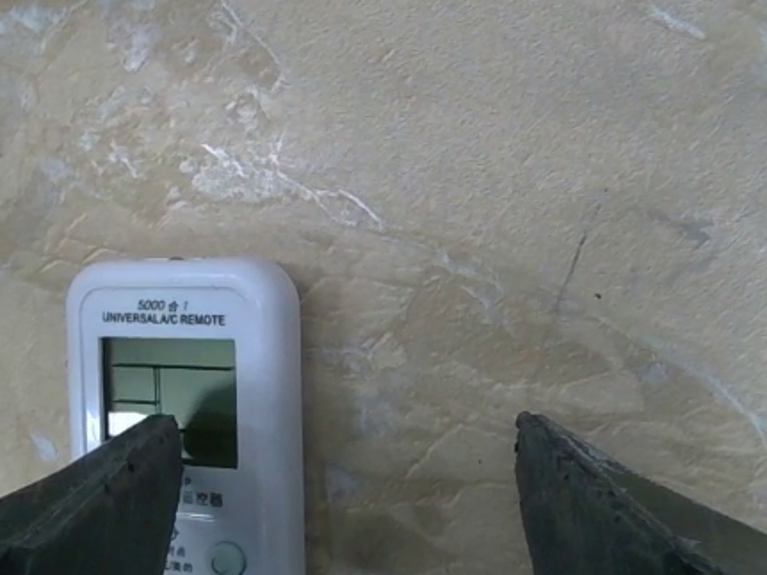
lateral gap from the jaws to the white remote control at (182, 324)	33 mm left.
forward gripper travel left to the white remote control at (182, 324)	20 mm.
